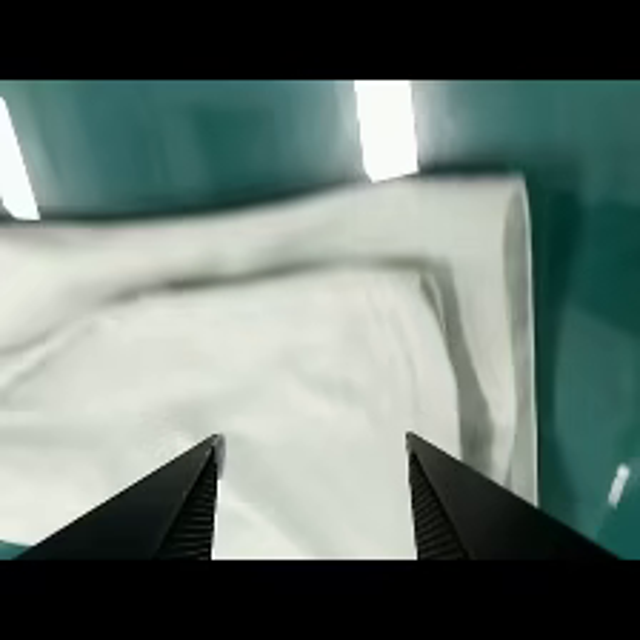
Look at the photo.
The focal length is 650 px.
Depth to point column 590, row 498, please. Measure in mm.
220 mm
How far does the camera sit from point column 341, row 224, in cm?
22.4 cm
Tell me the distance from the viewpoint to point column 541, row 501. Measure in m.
0.229 m
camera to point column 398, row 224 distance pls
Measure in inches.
8.4 in
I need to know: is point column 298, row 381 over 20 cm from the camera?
yes
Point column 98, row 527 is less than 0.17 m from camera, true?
yes
